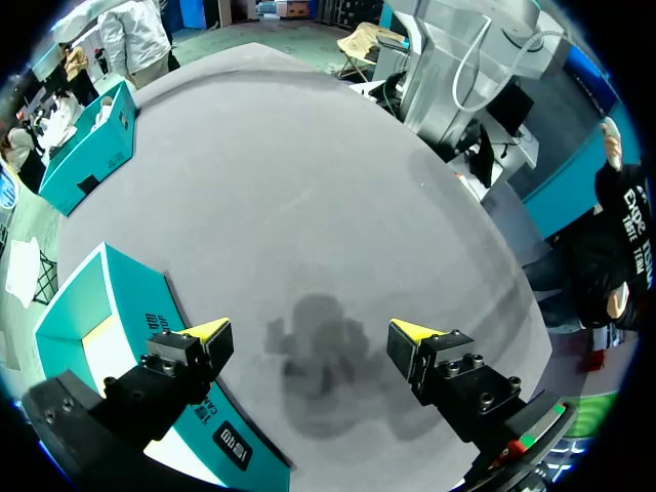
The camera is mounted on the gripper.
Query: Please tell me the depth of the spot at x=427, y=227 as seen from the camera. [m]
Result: Approx. 0.351 metres
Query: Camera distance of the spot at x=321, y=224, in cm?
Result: Approx. 33.4 centimetres
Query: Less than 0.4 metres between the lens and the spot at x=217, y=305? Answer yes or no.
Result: Yes
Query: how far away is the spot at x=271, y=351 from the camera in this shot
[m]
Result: Approx. 0.261 metres
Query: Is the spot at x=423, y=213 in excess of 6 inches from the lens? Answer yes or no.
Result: Yes
